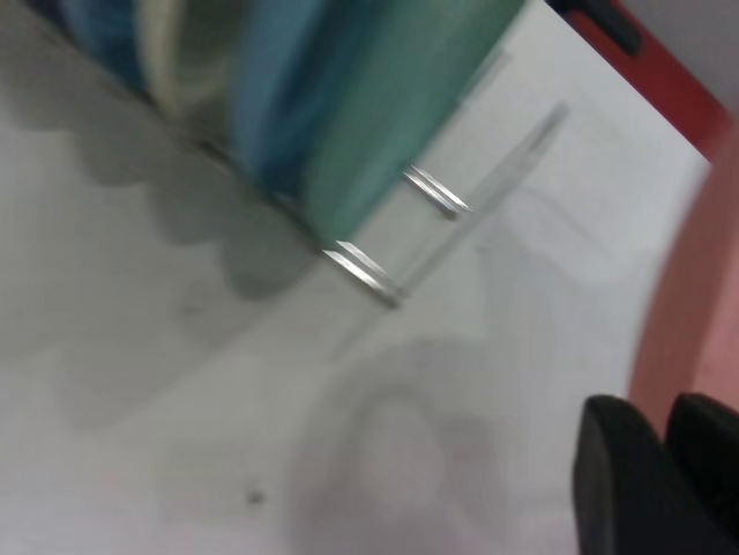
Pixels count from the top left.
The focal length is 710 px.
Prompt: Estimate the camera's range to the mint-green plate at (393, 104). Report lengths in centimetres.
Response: 21.0 centimetres

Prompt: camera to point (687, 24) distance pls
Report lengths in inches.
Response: 48.1 inches

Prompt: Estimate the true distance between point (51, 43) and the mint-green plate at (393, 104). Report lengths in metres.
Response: 0.185 metres

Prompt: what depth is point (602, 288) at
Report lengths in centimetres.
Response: 43.4 centimetres

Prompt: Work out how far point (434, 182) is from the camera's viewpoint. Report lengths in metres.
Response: 0.398 metres

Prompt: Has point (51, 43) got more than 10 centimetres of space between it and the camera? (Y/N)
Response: Y

